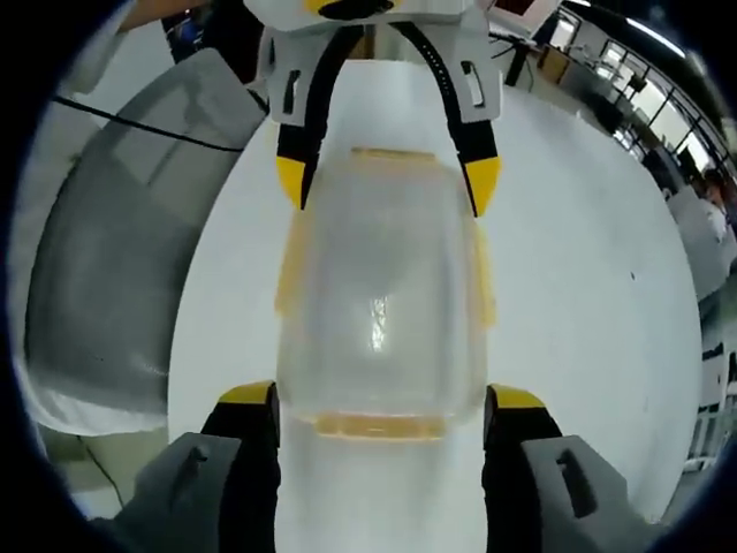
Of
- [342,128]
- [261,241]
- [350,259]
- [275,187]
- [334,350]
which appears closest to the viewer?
[334,350]

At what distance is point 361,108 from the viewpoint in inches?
11.74

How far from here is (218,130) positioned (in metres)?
0.236

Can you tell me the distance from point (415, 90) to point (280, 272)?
383mm

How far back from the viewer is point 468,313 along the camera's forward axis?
0.589 feet

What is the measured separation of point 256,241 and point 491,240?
231 mm

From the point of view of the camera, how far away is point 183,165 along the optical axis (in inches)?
8.06

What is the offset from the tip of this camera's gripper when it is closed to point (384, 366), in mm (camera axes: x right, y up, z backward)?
(-7, -5, -34)

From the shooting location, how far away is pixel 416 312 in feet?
0.581

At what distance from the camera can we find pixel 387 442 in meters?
0.159

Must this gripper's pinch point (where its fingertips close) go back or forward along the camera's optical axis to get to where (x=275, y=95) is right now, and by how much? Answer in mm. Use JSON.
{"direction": "back", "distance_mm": 31}

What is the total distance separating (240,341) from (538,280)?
287 mm

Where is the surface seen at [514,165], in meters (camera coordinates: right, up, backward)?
(0.186, 0.157, -0.269)

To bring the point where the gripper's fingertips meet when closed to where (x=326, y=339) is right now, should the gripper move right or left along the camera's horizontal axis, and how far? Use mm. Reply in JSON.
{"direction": "left", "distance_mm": 48}

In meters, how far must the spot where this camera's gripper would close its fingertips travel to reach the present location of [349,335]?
0.055

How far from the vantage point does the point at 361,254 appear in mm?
198

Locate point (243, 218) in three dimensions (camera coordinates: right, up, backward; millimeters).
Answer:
(-142, 66, -224)

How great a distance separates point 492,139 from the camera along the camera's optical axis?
0.343 feet

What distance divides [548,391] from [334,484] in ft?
0.679

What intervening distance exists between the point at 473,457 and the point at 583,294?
0.693 feet

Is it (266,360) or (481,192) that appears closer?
(481,192)

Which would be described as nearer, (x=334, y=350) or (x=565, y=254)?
(x=334, y=350)

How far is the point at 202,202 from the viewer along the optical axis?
243mm

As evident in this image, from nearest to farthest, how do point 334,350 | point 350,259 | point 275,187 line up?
point 334,350
point 350,259
point 275,187

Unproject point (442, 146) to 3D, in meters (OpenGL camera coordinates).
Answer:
(0.083, 0.169, -0.269)

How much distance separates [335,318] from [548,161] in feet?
1.272
